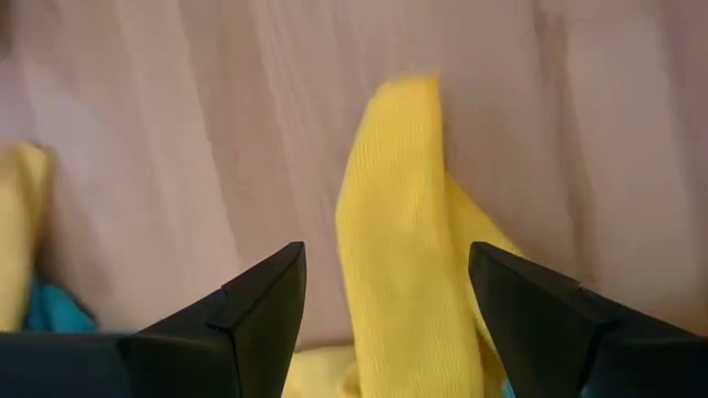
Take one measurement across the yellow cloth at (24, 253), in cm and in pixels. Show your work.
Physical size ≈ 12.2 cm
Endpoints: (24, 144), (24, 314)
Size in the image = 314 - 144 = 170 px
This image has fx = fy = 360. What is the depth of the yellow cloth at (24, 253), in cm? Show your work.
Depth = focal length · physical size / size in the image = 360 · 12.2 / 170 = 25.8 cm
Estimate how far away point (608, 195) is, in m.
0.164
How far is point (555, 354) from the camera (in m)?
0.068
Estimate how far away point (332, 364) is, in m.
0.207
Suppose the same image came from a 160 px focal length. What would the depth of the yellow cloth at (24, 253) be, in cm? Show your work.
Depth = focal length · physical size / size in the image = 160 · 12.2 / 170 = 11.5 cm
